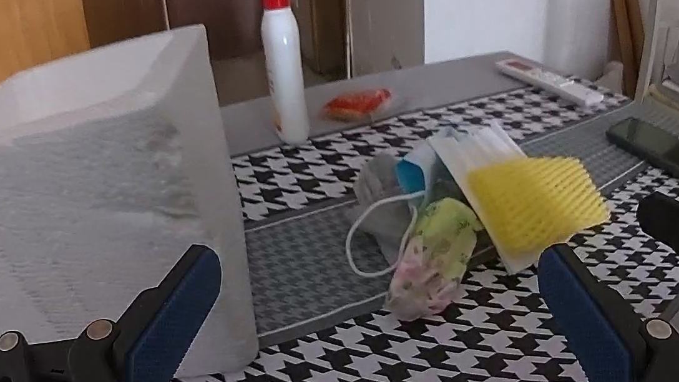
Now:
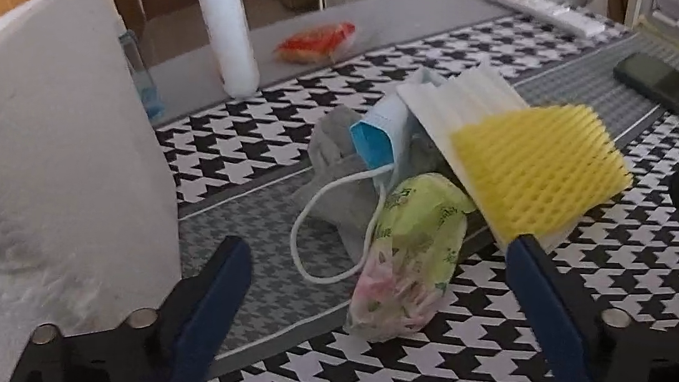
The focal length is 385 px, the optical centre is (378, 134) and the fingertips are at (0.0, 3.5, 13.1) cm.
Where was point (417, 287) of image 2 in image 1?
[438, 277]
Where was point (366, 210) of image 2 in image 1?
[401, 227]
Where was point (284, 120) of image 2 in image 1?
[332, 164]
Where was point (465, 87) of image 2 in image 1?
[480, 142]
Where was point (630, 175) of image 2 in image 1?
[609, 213]
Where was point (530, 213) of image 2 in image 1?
[527, 236]
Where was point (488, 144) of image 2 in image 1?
[495, 181]
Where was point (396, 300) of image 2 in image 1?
[423, 284]
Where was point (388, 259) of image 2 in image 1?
[420, 252]
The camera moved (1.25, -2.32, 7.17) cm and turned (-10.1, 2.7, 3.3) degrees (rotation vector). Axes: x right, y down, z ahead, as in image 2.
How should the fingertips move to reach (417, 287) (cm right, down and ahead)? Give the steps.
Match in image 1: (438, 277)
Lens distortion: small
Corrected for the turn = (438, 277) rotated by (10.1, -2.7, -3.3) degrees = (423, 200)
Shift in y = 200 - 287 = -87 px
Pixels from centre = 200 - 134 = 66 px
Depth = (focal length * move down - pixels from centre * move ahead) / shift = (385 * (-2.32) - 66 * 7.17) / (-87) = (-893.2 - 473.22) / (-87) = -1366.42 / (-87) = 15.7 cm
Right of the camera ~ 1.7 cm
Down from the camera ~ 6.6 cm
Offset = (right, down, depth) - fingertips = (1.7, 6.6, 15.7) - (0.0, 3.5, 13.1) = (1.7, 3.1, 2.6) cm
Between the fingers? no
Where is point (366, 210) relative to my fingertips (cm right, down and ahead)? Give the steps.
Match in image 1: (401, 227)
Lens distortion: small
Corrected for the turn = (401, 227) rotated by (10.1, -2.7, -3.3) degrees = (386, 156)
Shift in y = 156 - 210 = -54 px
Pixels from centre = 156 - 134 = 22 px
Depth = (focal length * move down - pixels from centre * move ahead) / shift = (385 * (-2.32) - 22 * 7.17) / (-54) = (-893.2 - 157.74) / (-54) = -1050.94 / (-54) = 19.5 cm
Right of the camera = (x - centre x) * depth / focal length = (366 - 378) * 19.5 / 385 = -0.6 cm
Down from the camera = (y - centre y) * depth / focal length = (210 - 134) * 19.5 / 385 = 3.8 cm
Offset = (right, down, depth) - fingertips = (-0.6, 3.8, 19.5) - (0.0, 3.5, 13.1) = (-0.6, 0.3, 6.4) cm
Between the fingers? no
